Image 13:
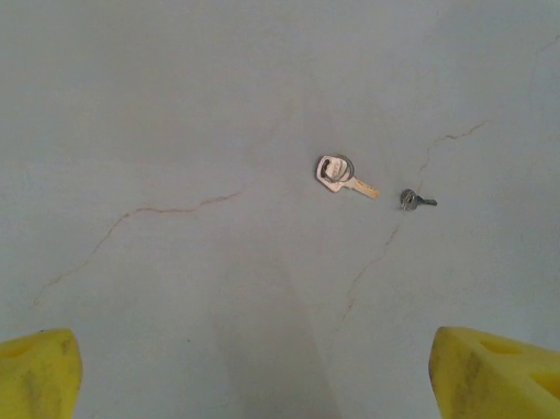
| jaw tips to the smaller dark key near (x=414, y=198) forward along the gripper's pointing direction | 21.6 cm |
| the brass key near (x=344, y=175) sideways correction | 6.3 cm right |
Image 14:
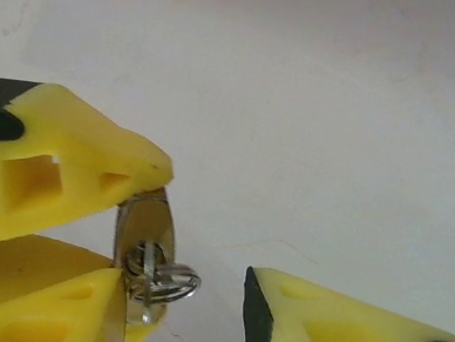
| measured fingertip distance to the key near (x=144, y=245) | 1.3 cm |
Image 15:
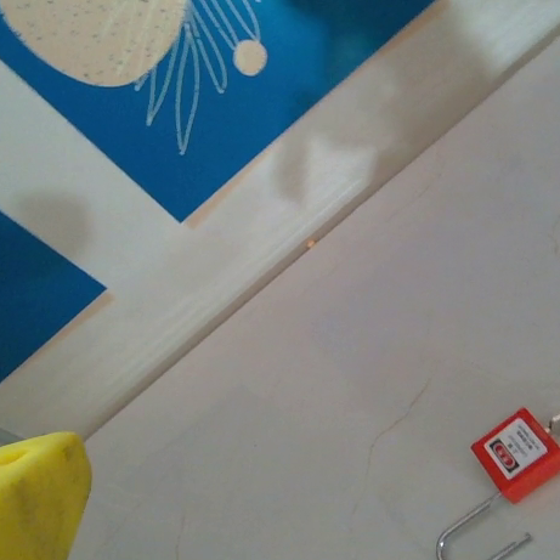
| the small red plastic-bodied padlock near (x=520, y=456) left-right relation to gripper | Right |
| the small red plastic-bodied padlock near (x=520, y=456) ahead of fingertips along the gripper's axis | 14.8 cm |
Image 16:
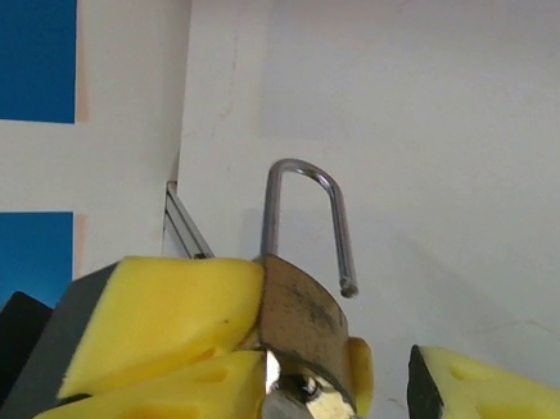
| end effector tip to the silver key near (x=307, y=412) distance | 1.3 cm |
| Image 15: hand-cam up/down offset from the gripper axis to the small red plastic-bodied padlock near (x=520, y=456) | 15.4 cm down |
